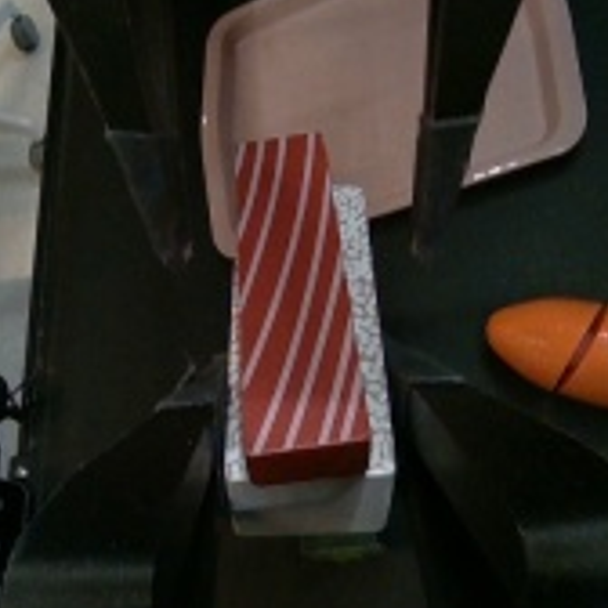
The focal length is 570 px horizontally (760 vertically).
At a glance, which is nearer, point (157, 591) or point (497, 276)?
point (157, 591)

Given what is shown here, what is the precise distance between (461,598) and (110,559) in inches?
2.66

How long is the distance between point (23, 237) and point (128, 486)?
152.6cm

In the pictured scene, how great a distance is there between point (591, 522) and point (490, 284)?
0.248 meters

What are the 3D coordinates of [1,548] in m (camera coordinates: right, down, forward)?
(-0.185, 0.112, 0.337)

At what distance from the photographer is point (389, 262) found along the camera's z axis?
1.094 feet

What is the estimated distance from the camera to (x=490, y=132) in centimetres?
33.4

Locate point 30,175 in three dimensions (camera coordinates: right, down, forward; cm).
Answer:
(-73.8, -26.0, 149.6)

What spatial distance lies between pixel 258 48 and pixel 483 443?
1.163 ft

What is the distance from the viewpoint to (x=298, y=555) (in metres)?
0.306

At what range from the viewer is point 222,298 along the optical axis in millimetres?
364

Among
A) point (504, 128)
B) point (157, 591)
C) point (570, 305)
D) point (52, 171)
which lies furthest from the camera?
point (52, 171)

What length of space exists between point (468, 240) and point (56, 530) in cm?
28.4

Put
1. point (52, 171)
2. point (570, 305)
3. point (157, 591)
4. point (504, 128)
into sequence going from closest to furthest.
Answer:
1. point (157, 591)
2. point (570, 305)
3. point (504, 128)
4. point (52, 171)

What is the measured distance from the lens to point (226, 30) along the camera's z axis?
41.0cm

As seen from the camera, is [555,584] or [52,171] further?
[52,171]

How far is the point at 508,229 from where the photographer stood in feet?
1.046

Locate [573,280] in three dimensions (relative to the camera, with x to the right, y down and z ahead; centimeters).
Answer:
(14.0, -0.9, 30.0)

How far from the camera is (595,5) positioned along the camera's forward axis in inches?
13.64

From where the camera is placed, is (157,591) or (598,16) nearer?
(157,591)

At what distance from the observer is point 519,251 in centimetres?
31.3

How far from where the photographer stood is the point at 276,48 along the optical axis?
401 millimetres
